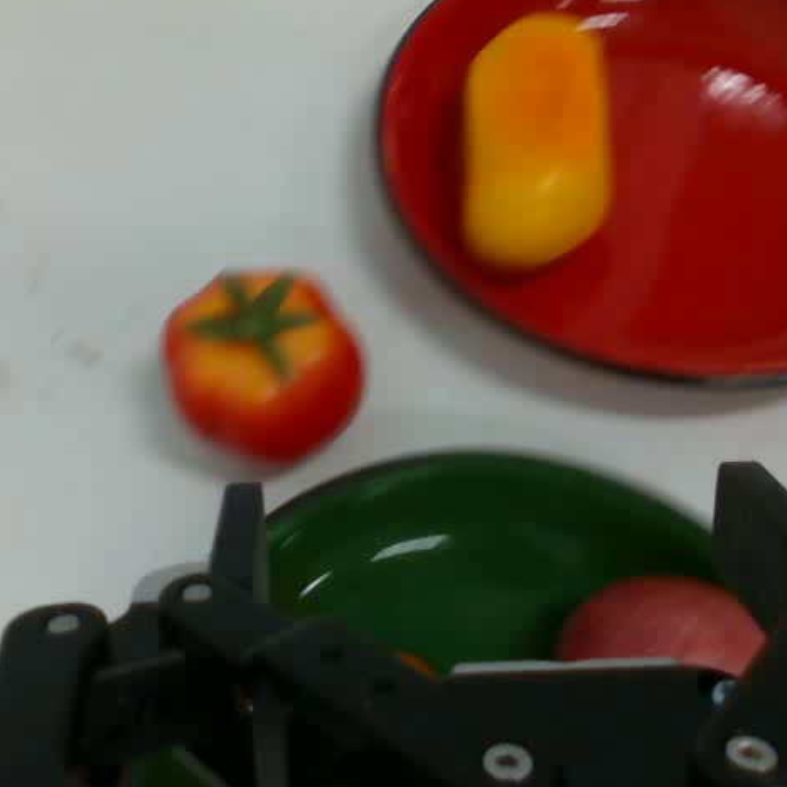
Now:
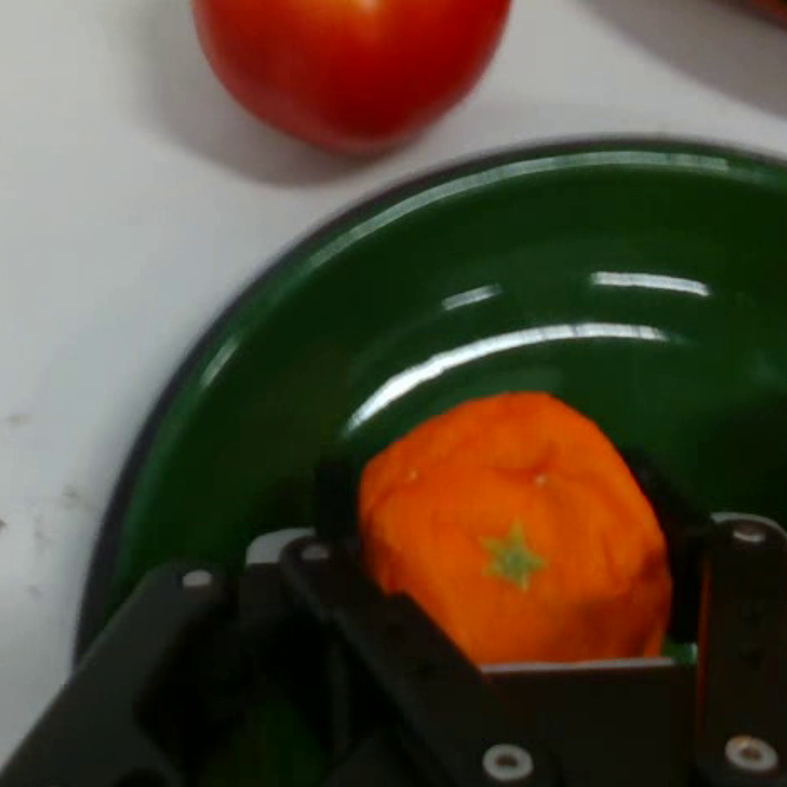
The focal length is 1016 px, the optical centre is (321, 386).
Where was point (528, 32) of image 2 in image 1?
[399, 359]
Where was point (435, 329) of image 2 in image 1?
[336, 582]
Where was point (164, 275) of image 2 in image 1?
[161, 554]
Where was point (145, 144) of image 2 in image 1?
[146, 462]
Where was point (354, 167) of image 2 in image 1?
[284, 467]
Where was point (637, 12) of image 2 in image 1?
[473, 337]
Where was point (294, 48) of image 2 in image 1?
[227, 422]
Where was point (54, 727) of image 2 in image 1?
on the gripper
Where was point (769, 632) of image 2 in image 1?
on the gripper
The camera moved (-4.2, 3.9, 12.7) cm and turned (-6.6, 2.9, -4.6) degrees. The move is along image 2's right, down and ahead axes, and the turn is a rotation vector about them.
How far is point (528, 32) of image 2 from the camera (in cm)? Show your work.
Same point in image 1: (399, 359)
Lens distortion: small
Without the rotation = (399, 359) rotated by (6.6, -2.9, 4.6) degrees = (355, 246)
Parallax in y = 246 - 32 = 214 px
Pixels from centre = 246 - 386 = -140 px
Depth = (focal length · move down - pixels from centre · move ahead) / parallax = (1016 · 3.9 - (-140) · 12.7) / 214 = (3962.4 - (-1778)) / 214 = 5740.4 / 214 = 26.8 cm
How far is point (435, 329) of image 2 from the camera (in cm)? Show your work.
Same point in image 1: (336, 582)
Lens distortion: small
Without the rotation = (336, 582) rotated by (6.6, -2.9, 4.6) degrees = (274, 461)
Parallax in x = 274 - 435 = -161 px
Pixels from centre = 274 - 321 = -47 px
Depth = (focal length · move right - pixels from centre · move ahead) / parallax = (1016 · (-4.2) - (-47) · 12.7) / (-161) = (-4267.2 - (-596.9)) / (-161) = -3670.3 / (-161) = 22.8 cm
